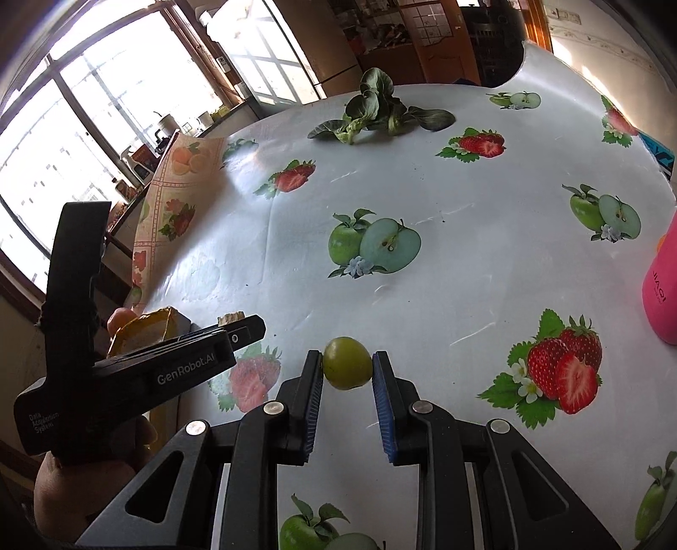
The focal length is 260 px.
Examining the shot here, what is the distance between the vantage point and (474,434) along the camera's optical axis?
6.6 cm

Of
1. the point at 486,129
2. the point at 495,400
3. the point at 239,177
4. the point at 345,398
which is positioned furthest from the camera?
the point at 239,177

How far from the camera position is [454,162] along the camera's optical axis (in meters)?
0.256

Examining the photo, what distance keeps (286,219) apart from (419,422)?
28.4 centimetres

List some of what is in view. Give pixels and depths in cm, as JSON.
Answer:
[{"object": "tray", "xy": [148, 330], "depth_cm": 31.9}, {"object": "green grape", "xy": [347, 362], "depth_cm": 11.3}]

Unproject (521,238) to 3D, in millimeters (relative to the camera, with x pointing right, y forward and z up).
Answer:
(153, 185, 45)

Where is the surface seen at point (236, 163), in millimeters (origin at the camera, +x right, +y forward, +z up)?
(-205, 418, 241)

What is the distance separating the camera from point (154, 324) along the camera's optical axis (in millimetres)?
310

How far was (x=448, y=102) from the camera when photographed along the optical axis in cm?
31.6

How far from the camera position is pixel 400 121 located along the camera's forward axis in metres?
0.310

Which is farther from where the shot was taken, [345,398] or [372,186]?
[372,186]

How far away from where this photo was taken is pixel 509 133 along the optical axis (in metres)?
0.245

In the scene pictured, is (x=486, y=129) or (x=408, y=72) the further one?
(x=408, y=72)

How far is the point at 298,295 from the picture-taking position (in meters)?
0.255

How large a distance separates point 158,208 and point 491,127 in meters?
0.598

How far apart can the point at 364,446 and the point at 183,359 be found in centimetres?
12.6

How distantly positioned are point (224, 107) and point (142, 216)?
1.428 metres

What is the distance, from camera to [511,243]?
0.616 ft
